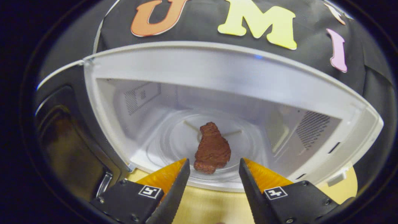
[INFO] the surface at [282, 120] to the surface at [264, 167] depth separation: 4 inches
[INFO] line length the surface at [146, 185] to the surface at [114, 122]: 6 inches
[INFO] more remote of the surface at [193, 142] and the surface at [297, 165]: the surface at [193, 142]
